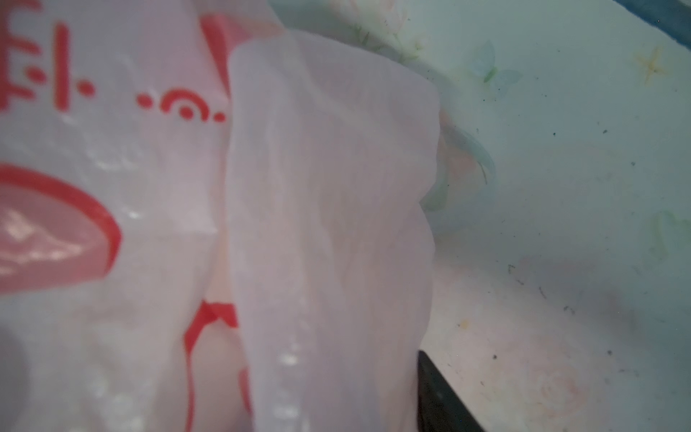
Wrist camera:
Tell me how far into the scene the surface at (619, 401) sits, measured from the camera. 18.9 cm
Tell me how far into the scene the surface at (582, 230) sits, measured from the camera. 20.0 cm
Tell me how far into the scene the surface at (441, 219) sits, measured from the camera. 18.8 cm
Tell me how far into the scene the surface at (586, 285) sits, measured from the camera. 19.6 cm
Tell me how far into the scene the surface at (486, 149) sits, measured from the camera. 19.8 cm
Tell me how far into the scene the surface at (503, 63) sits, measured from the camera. 20.9 cm
